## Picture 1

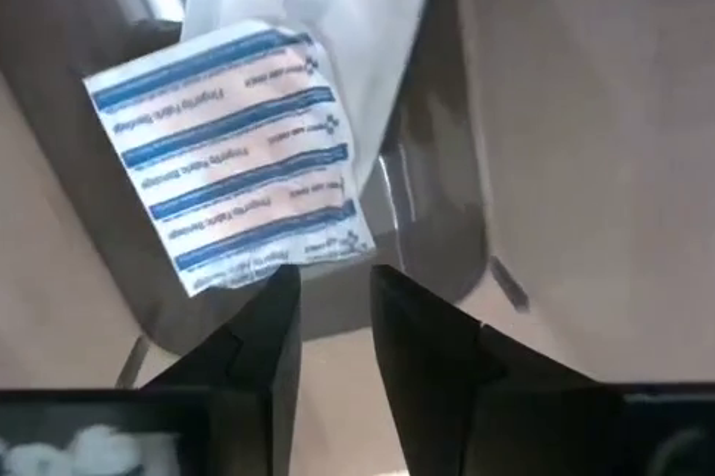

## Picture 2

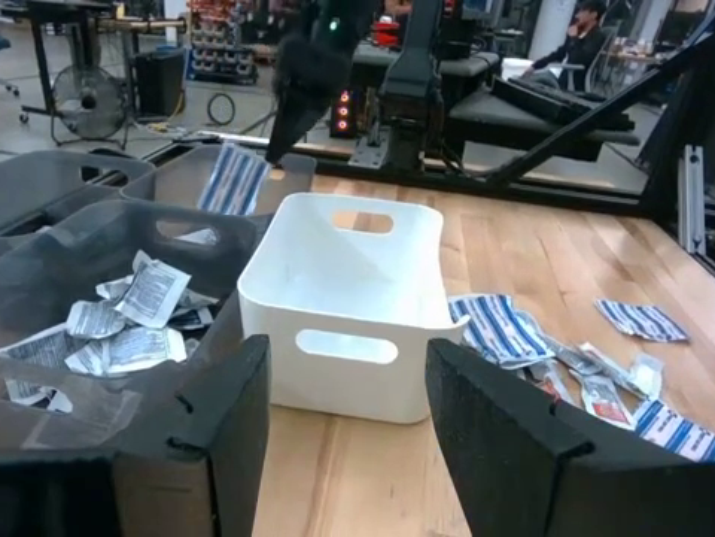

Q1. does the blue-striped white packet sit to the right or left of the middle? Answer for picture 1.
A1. left

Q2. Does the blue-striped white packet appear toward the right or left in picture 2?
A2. right

